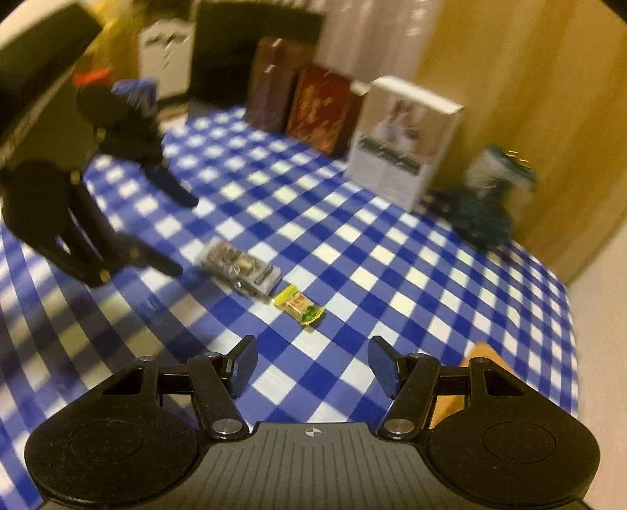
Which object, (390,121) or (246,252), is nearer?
(246,252)

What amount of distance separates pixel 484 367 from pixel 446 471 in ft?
0.157

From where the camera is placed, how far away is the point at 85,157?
0.128m

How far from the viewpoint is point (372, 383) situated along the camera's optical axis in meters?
0.251

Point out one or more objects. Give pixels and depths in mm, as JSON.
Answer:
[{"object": "candy", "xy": [300, 308], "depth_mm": 277}, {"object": "packet", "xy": [239, 271], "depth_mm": 282}]

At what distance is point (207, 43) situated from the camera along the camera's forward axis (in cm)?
65.7

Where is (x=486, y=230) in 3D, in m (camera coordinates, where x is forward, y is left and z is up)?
(0.413, -0.284, 0.066)

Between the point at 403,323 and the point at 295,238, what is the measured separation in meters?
0.164

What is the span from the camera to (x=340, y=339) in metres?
0.277

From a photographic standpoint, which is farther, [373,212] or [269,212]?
[373,212]

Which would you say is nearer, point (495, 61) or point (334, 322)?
point (334, 322)

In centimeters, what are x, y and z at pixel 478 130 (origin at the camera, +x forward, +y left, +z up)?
(42.6, -30.3, 25.5)

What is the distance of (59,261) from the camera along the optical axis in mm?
112

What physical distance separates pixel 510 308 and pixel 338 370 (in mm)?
300

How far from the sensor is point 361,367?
0.261m

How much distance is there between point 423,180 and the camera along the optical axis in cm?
41.4

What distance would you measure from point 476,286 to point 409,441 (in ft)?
1.291

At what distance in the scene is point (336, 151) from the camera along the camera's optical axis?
521 millimetres
